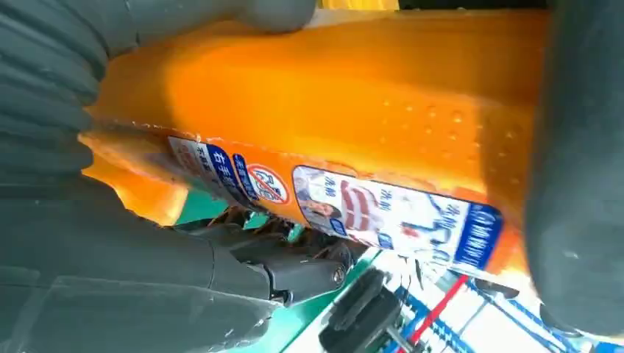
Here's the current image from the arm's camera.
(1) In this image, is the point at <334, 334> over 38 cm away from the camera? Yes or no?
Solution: Yes.
